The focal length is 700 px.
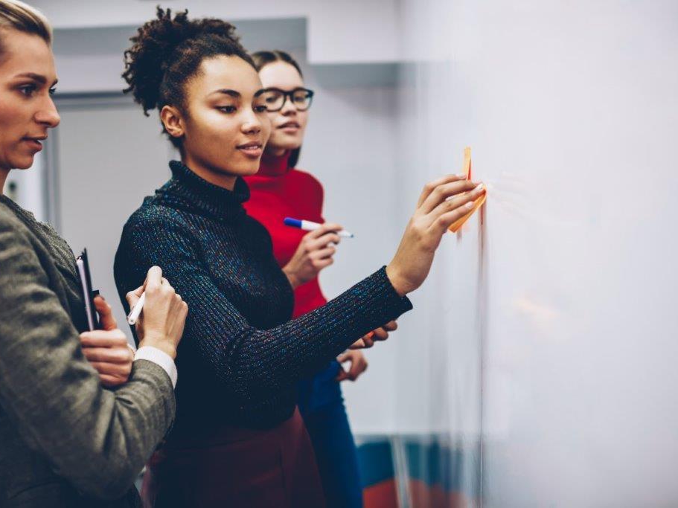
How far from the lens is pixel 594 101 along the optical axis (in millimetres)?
635

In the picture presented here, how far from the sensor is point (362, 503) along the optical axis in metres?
1.71

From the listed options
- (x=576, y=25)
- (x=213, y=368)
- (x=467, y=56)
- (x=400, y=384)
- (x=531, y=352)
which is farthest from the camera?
(x=400, y=384)

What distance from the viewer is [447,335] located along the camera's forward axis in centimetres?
158

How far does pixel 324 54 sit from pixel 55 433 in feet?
8.13

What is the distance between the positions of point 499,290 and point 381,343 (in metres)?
2.50

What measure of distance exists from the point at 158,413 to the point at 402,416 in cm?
251

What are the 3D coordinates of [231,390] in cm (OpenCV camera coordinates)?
(-15, 19, 97)

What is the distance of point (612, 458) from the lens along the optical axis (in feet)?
2.04

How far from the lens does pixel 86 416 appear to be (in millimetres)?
682

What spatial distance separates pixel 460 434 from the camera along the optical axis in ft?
4.56

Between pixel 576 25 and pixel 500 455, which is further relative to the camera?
pixel 500 455

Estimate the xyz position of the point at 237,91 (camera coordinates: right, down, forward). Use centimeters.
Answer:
(-17, -27, 116)

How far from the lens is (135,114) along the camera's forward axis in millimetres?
3612

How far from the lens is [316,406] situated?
1652mm

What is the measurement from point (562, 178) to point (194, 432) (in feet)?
2.26

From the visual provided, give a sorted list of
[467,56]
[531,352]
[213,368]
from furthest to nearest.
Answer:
[467,56] > [213,368] > [531,352]

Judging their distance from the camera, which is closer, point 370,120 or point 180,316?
point 180,316

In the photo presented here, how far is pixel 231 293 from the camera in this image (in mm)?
1062

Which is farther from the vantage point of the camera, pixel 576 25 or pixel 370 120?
pixel 370 120

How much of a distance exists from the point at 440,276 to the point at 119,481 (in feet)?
3.57

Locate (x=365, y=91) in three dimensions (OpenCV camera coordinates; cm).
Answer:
(13, -79, 342)

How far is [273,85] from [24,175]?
2.21 metres
